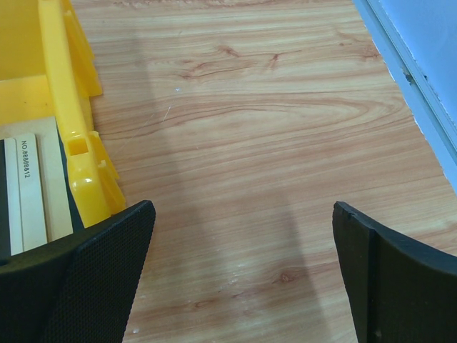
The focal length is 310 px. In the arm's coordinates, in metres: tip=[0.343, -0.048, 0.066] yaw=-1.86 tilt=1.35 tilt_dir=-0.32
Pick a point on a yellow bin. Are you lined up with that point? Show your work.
Yellow bin: pixel (25, 71)
Going straight down, the gripper lands at: (233, 237)
Offset right in the picture ≈ -0.149 m
Offset up in the picture ≈ 0.106 m
Picture right, in the arm's axes = (cos(yaw), sin(yaw)) = (cos(-1.86), sin(-1.86)) = (-0.285, -0.958)
Picture up, in the arm's axes = (-sin(yaw), cos(yaw)) = (0.958, -0.285)
Move = offset right × picture right + offset up × picture up = -0.149 × (-0.285, -0.958) + 0.106 × (0.958, -0.285) = (0.144, 0.113) m
New position = tip + move = (0.343, -0.048) + (0.144, 0.113) = (0.487, 0.065) m
Length of the move = √(0.144² + 0.113²) = 0.183 m
Lined up (within 0.02 m)? 0.183 ≥ 0.02, so no
